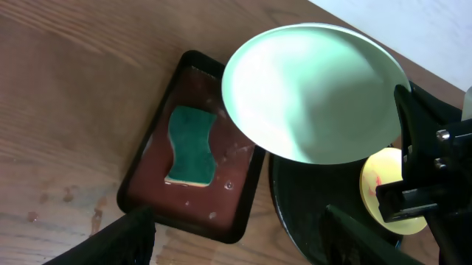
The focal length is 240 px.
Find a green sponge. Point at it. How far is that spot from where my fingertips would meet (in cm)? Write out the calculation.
Where the fingertips would meet: at (235, 217), depth ≈ 9.5 cm
Green sponge: at (190, 144), depth ≈ 36.7 cm
Forward = object depth - fingertip depth = 36.7 - 9.5 = 27.2 cm
Right of the fingertips ≈ -7.1 cm
Down from the fingertips ≈ -1.6 cm
Straight-line distance = √(forward² + right² + down²) = √(27.2² + (-7.1)² + (-1.6)²) = 28.2 cm
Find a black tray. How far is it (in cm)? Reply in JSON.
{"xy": [310, 199], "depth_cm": 46.2}
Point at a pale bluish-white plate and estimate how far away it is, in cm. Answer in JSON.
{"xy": [317, 87], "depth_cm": 24.5}
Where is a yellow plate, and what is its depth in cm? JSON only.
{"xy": [380, 177], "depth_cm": 54.4}
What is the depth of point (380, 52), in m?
0.19
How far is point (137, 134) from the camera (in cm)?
36.6
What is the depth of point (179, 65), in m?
0.42
